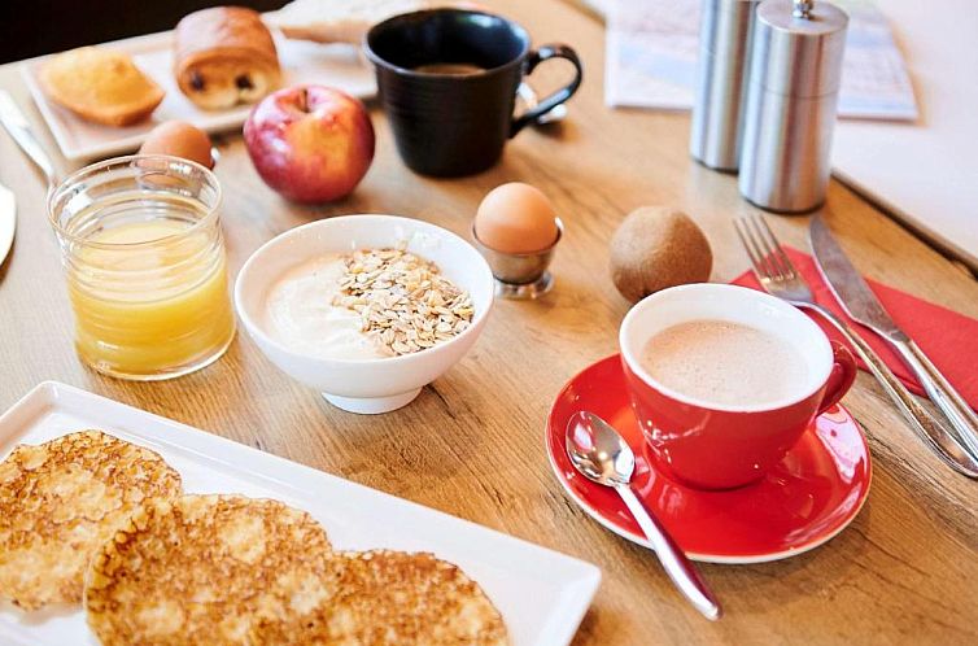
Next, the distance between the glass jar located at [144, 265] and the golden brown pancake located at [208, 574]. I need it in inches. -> about 7.6 inches
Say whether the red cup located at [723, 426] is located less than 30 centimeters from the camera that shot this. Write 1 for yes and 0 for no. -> 0
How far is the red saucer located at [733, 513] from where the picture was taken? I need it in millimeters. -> about 698 millimeters
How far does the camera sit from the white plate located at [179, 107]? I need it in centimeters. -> about 104.4 centimeters
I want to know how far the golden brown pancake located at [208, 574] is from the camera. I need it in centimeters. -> about 65.7 centimeters
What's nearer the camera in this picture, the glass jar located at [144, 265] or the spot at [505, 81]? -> the glass jar located at [144, 265]
